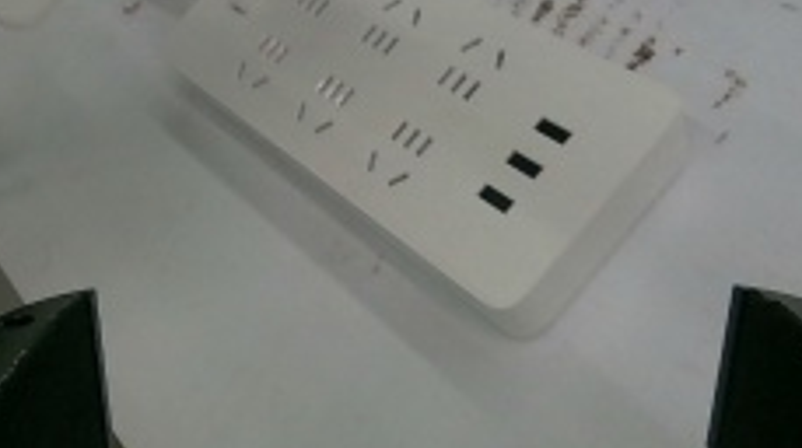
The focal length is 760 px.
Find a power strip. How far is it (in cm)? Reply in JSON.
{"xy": [502, 148], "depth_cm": 24.6}
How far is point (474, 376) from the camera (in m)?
0.25
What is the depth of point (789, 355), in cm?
8.7
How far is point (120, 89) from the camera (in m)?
0.39
